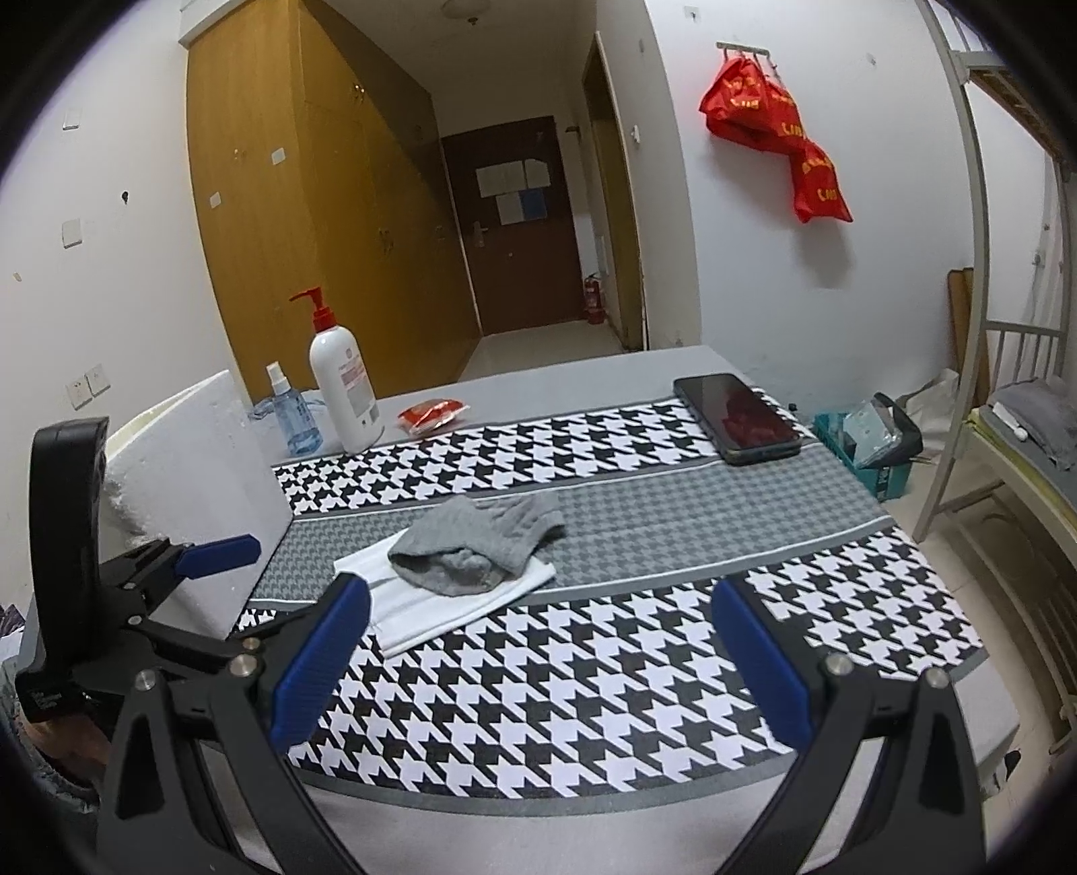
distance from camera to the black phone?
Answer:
0.349 metres.
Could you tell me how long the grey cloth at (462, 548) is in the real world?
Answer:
0.098 metres.
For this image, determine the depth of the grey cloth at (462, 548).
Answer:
0.245 metres.
